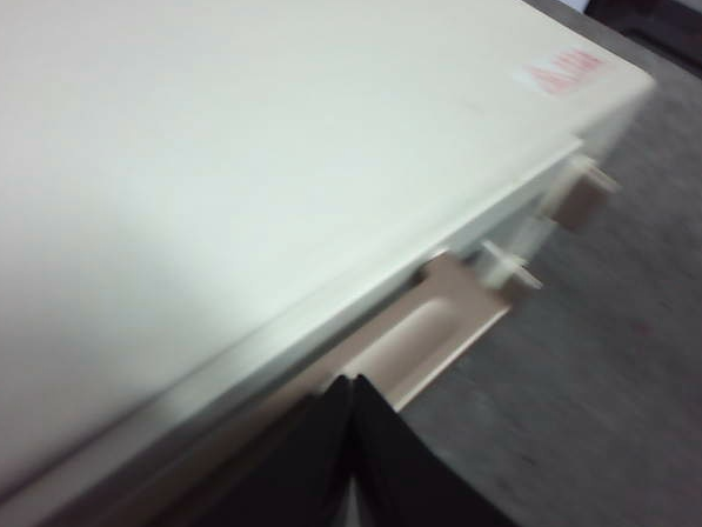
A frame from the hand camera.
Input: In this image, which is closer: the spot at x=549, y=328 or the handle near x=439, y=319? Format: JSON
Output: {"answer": "handle near x=439, y=319"}
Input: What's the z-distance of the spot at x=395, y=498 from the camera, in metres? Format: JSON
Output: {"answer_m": 0.072}
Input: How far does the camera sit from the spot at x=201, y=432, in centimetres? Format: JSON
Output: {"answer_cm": 11.1}
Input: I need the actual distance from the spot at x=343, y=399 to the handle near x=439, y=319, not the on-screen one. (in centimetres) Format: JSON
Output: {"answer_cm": 4.6}
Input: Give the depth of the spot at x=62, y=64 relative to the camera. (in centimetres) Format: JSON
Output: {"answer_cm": 16.0}
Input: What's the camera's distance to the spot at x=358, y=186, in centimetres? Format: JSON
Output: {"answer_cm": 14.9}
